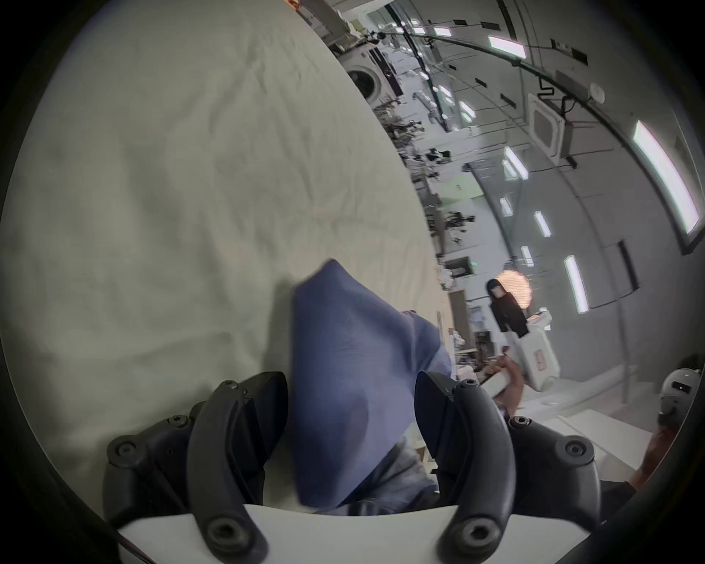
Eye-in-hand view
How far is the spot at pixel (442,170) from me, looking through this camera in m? 6.64 meters
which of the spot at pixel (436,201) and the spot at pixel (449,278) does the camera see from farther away the spot at pixel (436,201)
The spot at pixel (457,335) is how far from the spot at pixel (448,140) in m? 6.59 meters
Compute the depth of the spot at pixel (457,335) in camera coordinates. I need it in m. 2.90 meters
